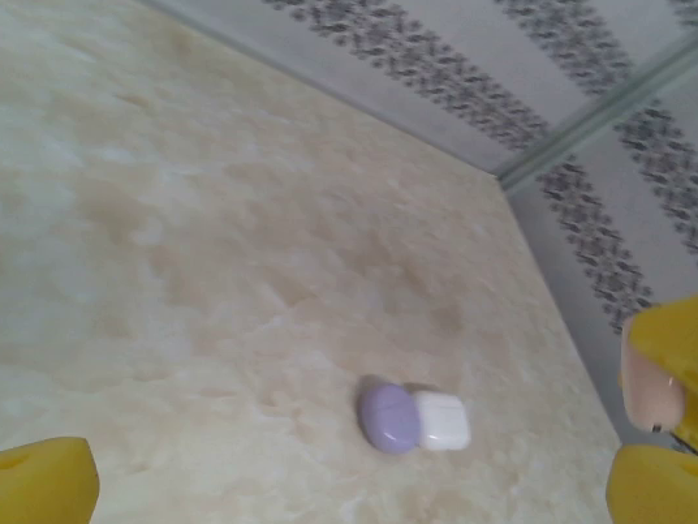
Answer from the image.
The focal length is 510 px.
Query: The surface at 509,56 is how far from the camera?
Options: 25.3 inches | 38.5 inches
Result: 25.3 inches
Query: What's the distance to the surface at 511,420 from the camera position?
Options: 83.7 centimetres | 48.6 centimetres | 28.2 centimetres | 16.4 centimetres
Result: 48.6 centimetres
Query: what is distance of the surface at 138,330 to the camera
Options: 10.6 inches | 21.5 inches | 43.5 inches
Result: 10.6 inches
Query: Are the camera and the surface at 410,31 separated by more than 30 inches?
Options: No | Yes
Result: No
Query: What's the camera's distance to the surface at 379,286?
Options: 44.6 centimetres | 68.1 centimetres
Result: 44.6 centimetres
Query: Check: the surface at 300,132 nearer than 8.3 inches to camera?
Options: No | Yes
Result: No
